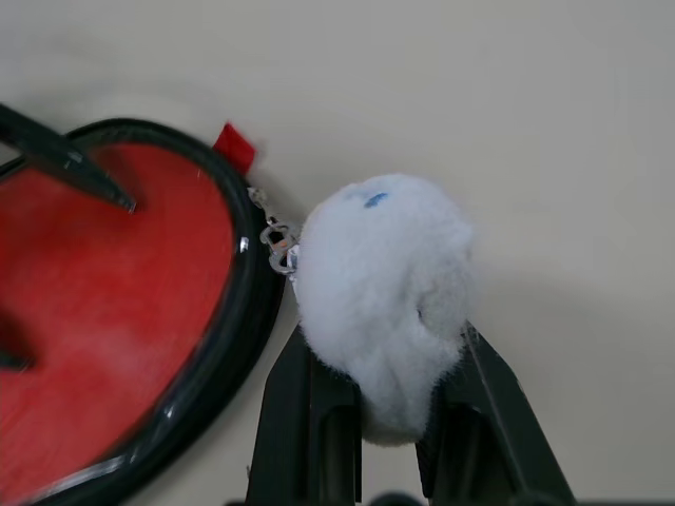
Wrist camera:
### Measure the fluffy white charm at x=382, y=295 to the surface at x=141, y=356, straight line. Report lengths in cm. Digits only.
14.3

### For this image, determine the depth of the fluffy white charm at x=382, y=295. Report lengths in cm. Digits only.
6.1

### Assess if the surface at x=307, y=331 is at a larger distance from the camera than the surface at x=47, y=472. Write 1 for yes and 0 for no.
0

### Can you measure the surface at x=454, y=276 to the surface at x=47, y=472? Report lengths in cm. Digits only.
16.8

